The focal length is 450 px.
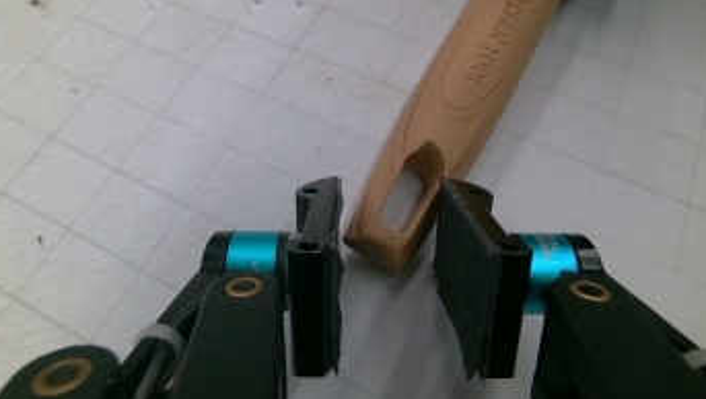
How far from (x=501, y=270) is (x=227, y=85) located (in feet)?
0.33

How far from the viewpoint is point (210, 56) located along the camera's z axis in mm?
139

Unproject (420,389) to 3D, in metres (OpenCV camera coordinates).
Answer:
(0.015, 0.043, 0.100)

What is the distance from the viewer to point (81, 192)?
120 millimetres

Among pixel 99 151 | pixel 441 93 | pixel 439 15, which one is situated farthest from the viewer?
pixel 439 15

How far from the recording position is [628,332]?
58 millimetres

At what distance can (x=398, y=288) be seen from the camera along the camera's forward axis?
0.360ft

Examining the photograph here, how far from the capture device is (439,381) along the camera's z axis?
10.1 cm

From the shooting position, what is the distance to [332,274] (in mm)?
74

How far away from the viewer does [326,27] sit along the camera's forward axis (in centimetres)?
14.4

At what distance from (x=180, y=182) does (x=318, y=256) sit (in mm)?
67

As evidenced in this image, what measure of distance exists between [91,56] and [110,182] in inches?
1.86

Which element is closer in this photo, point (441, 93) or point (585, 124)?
point (441, 93)

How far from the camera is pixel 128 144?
126 mm

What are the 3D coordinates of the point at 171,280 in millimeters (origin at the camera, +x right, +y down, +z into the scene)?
(-45, 20, 110)

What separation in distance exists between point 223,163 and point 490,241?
8.0cm

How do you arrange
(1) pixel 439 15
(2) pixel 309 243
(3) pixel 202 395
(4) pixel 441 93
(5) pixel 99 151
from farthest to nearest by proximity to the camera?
(1) pixel 439 15
(5) pixel 99 151
(4) pixel 441 93
(2) pixel 309 243
(3) pixel 202 395

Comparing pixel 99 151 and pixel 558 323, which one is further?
pixel 99 151

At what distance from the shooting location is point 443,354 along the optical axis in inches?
4.08

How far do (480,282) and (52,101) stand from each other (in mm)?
133

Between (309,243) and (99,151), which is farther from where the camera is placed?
(99,151)

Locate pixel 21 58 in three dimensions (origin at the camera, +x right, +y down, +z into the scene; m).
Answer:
(-0.105, -0.045, 0.139)

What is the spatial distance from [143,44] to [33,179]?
0.05 metres
